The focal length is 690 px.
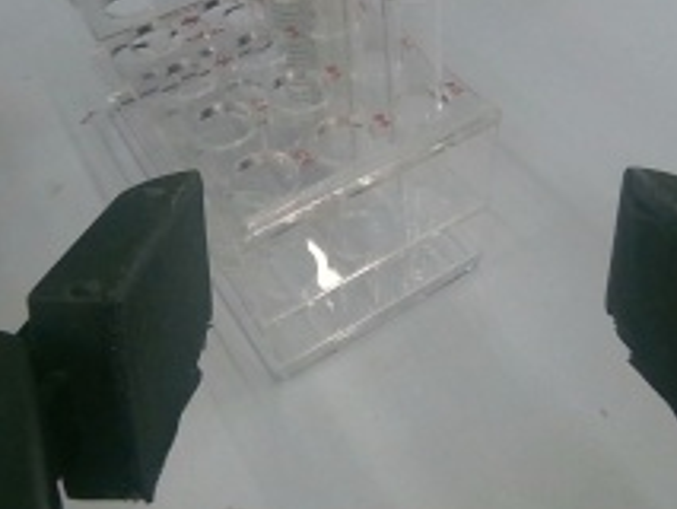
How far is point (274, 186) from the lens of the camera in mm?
175

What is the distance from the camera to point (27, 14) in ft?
1.124

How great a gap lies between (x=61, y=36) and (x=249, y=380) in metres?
0.209

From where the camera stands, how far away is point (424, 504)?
0.636 feet

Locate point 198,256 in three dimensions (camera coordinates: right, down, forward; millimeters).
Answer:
(-19, 0, 98)

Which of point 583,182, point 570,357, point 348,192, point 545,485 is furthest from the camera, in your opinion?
point 583,182

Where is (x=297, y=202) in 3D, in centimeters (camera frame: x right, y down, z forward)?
(-1.0, -1.3, 16.6)

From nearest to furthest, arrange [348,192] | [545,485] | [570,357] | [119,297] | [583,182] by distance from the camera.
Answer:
1. [119,297]
2. [348,192]
3. [545,485]
4. [570,357]
5. [583,182]

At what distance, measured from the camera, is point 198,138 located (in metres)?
0.190

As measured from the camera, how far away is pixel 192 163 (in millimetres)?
184

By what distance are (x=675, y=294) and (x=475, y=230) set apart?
0.163 meters

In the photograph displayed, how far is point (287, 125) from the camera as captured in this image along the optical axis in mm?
187

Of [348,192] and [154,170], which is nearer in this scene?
[348,192]

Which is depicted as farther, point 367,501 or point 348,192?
point 367,501

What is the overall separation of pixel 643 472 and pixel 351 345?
9.3 centimetres

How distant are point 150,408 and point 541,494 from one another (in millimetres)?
146

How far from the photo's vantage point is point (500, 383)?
213 millimetres

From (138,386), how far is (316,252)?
0.496 ft

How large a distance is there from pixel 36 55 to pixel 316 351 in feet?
0.683

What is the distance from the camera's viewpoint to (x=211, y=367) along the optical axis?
223mm

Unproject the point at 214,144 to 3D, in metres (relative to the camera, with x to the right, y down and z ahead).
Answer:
(-0.033, -0.030, 0.187)

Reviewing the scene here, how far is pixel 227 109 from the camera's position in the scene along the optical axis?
0.640 feet

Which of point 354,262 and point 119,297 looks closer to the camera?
point 119,297
